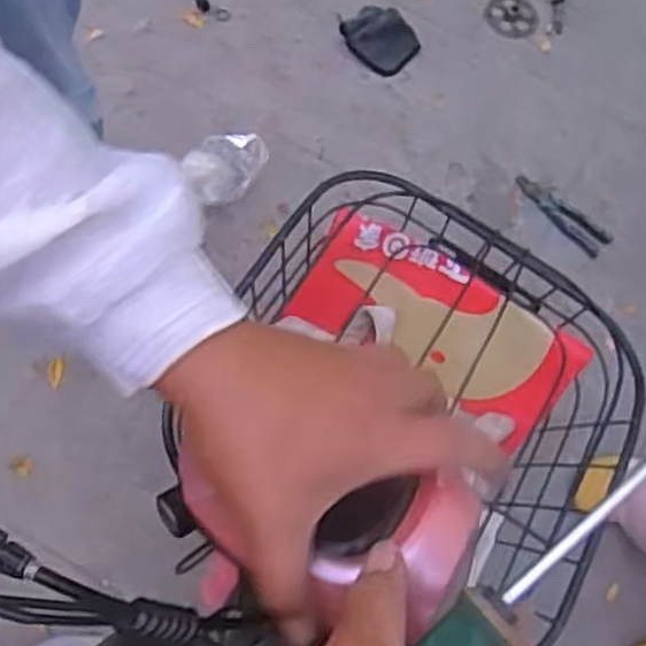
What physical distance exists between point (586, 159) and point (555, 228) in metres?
0.147

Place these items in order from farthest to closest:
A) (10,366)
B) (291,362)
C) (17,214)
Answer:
(10,366), (291,362), (17,214)

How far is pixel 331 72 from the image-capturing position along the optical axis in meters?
1.700

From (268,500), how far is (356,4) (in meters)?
1.611

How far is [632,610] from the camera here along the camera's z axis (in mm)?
1328

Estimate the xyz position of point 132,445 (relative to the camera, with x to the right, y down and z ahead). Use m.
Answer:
(-0.294, 0.189, 1.354)

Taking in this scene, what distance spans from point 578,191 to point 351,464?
1.385 metres

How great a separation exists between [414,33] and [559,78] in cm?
29.7

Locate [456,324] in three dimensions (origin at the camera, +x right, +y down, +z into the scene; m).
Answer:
(0.127, 0.002, 0.831)

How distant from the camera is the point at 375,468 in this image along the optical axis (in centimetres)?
37.1

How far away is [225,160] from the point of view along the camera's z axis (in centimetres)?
153.2

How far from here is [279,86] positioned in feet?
5.485

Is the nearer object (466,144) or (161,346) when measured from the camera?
(161,346)

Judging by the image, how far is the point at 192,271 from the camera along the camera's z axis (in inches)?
13.29

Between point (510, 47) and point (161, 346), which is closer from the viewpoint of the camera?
point (161, 346)

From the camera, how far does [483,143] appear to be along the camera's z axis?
1656mm

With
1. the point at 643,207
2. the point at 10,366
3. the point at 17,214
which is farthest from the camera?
the point at 643,207

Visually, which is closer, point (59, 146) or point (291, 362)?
point (59, 146)

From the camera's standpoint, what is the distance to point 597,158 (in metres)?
1.649

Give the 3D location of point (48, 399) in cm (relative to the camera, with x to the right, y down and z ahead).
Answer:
(-42.7, 11.9, 135.8)

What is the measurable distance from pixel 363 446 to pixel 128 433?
3.431 ft

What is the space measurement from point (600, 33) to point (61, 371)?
1.270 metres

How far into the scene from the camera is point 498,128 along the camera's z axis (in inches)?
65.27
